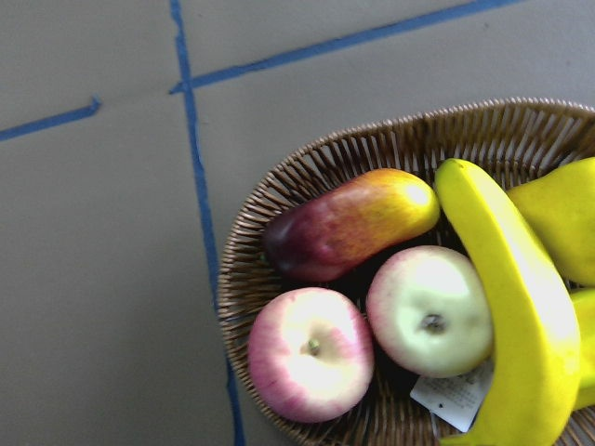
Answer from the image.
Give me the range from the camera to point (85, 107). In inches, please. 15.4 inches
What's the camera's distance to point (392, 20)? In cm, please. 33.7 centimetres
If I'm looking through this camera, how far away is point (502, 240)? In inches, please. 9.4 inches
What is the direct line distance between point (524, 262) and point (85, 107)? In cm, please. 37.7 centimetres
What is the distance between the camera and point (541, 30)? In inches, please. 12.4 inches
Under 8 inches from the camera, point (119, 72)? No
